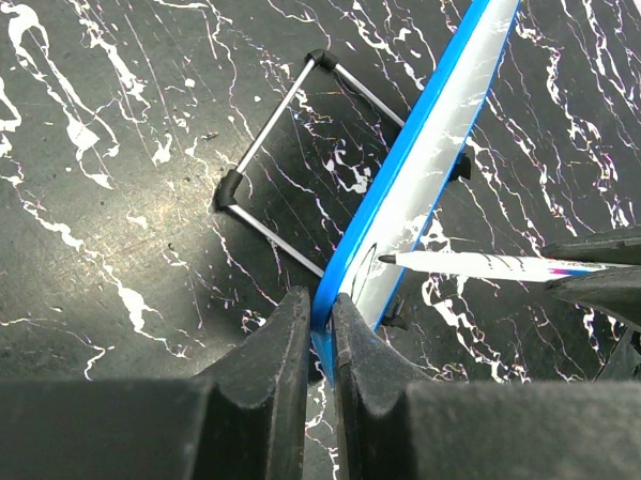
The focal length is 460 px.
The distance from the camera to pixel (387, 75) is 0.399 m.
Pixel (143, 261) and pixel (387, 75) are 0.254 m apart.
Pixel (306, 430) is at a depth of 0.325 m.
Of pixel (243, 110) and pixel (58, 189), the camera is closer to pixel (58, 189).
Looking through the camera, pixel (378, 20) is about 0.402 m away.
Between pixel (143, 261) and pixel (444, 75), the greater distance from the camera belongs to pixel (143, 261).
